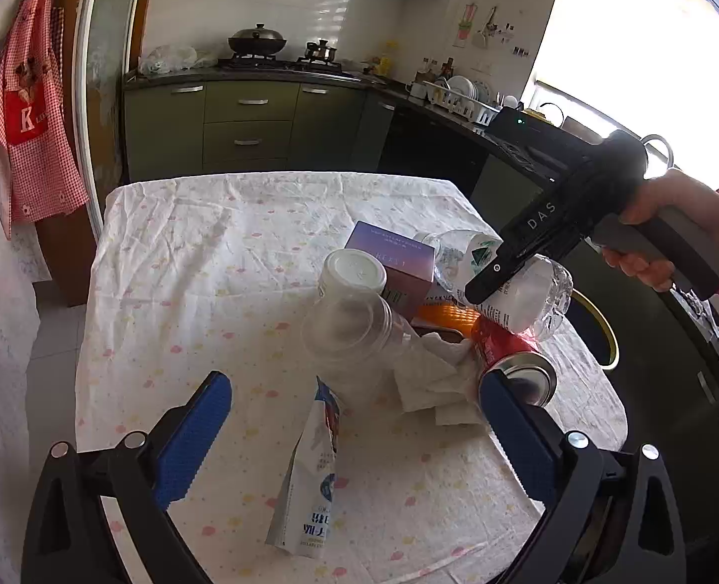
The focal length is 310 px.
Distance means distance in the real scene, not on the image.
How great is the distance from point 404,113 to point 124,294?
1.429 m

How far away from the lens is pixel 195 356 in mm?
227

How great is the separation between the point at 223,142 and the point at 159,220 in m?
1.246

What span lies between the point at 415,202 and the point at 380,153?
1142 mm

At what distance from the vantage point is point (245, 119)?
4.183 feet

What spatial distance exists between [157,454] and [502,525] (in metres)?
0.256

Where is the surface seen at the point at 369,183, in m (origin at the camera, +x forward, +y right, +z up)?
(0.500, 0.017, 0.184)

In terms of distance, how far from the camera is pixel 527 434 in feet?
0.244

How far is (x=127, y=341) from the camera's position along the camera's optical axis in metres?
0.212

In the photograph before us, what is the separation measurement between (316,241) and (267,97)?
130.7cm

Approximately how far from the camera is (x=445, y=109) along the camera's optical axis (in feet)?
4.470

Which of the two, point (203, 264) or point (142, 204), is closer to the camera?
point (203, 264)

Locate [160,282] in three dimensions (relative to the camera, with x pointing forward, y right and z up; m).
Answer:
(0.267, -0.204, 0.009)

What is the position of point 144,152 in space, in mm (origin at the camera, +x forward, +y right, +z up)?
(1099, -1033, 674)

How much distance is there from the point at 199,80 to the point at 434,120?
1.081 m

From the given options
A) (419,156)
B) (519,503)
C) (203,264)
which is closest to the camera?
(519,503)

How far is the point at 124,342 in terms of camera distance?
210 millimetres

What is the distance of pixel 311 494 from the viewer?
158mm

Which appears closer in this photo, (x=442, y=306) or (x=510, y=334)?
(x=510, y=334)

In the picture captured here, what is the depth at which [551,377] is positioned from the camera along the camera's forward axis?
196 mm

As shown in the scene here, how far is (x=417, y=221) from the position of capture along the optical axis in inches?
19.13

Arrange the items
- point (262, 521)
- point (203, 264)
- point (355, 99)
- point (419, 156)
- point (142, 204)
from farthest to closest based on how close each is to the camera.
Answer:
point (355, 99) > point (419, 156) > point (142, 204) > point (203, 264) > point (262, 521)

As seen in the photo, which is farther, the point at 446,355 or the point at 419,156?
the point at 419,156
